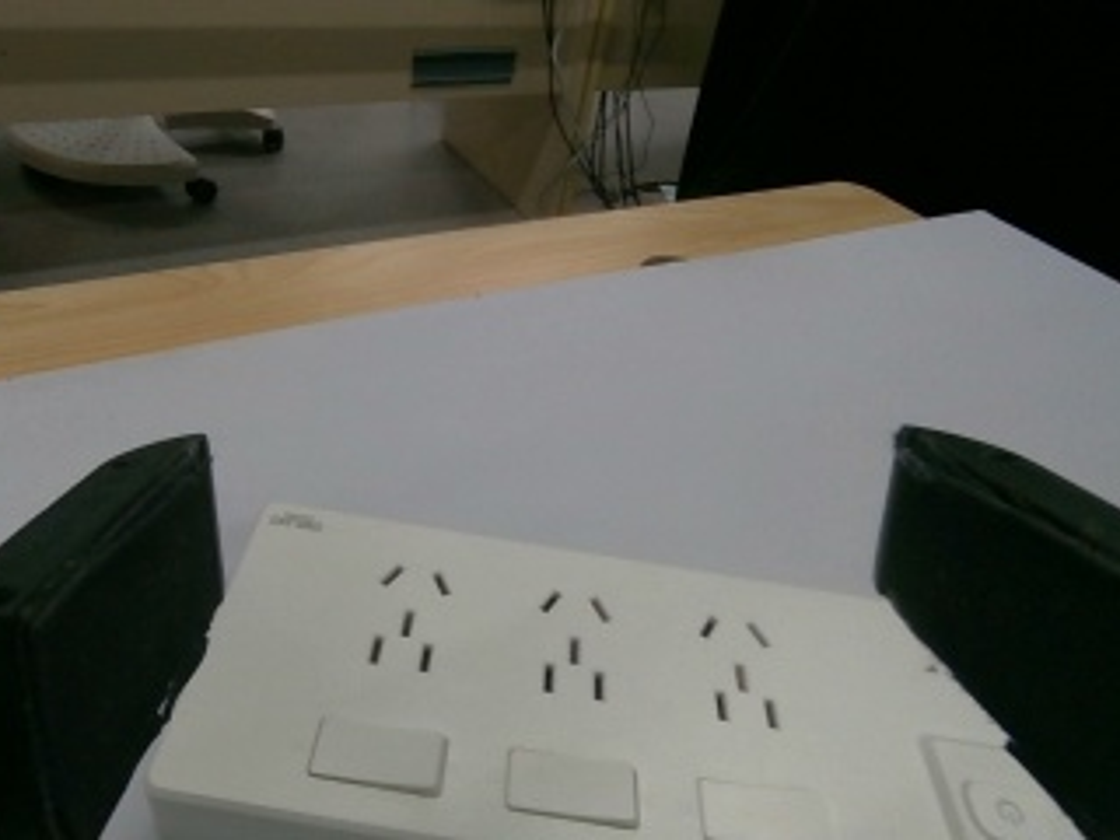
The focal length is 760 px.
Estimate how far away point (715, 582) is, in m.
0.222
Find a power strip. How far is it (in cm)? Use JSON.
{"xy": [456, 687], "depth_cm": 18.8}
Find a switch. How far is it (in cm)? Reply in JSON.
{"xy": [383, 757], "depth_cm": 17.2}
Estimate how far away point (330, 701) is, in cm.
18.2
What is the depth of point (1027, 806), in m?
0.181
